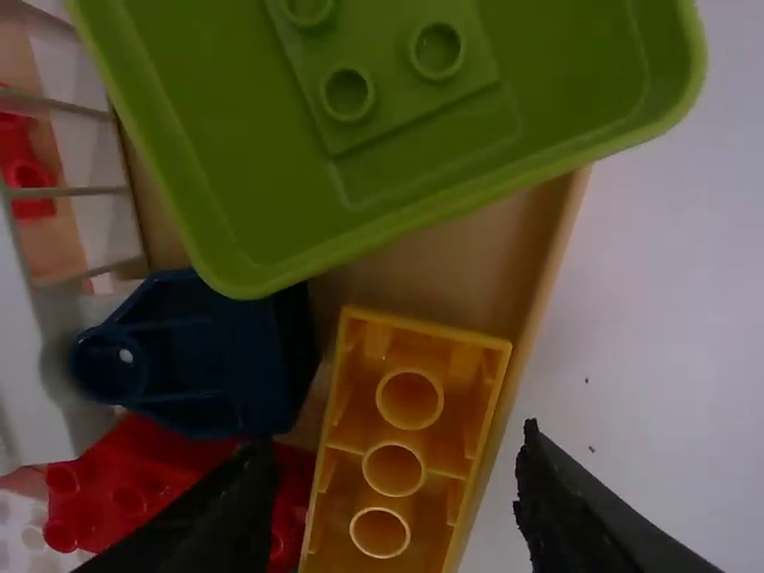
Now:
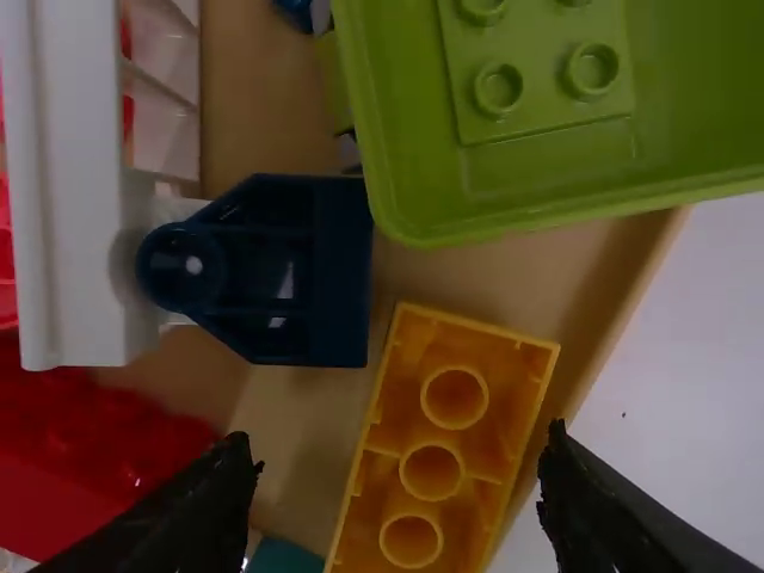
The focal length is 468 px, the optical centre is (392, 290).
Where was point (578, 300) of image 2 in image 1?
[514, 275]
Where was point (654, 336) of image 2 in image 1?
[607, 295]
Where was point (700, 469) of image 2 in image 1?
[684, 422]
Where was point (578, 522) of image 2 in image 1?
on the gripper
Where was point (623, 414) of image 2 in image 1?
[591, 379]
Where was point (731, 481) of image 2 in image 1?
[720, 429]
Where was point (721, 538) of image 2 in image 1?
[720, 487]
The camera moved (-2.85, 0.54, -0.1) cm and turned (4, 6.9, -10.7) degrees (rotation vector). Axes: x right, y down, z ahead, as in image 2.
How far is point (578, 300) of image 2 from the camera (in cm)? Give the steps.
Match in image 1: (514, 275)
Lens distortion: small
With the camera's turn undone = (514, 275) rotated by (-4, -6.9, 10.7) degrees = (453, 325)
Parallax in x = 453 - 578 = -125 px
Pixels from centre = 453 - 392 = 61 px
Depth = (focal length * move right - pixels from centre * move ahead) / parallax = (468 * (-2.85) - 61 * (-0.1)) / (-125) = (-1333.8 - (-6.1)) / (-125) = -1327.7 / (-125) = 10.6 cm
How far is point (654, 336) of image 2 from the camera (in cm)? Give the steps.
Match in image 1: (607, 295)
Lens distortion: small
With the camera's turn undone = (607, 295) rotated by (-4, -6.9, 10.7) degrees = (536, 360)
Parallax in x = 536 - 654 = -118 px
Pixels from centre = 536 - 392 = 144 px
Depth = (focal length * move right - pixels from centre * move ahead) / parallax = (468 * (-2.85) - 144 * (-0.1)) / (-118) = (-1333.8 - (-14.4)) / (-118) = -1319.4 / (-118) = 11.2 cm
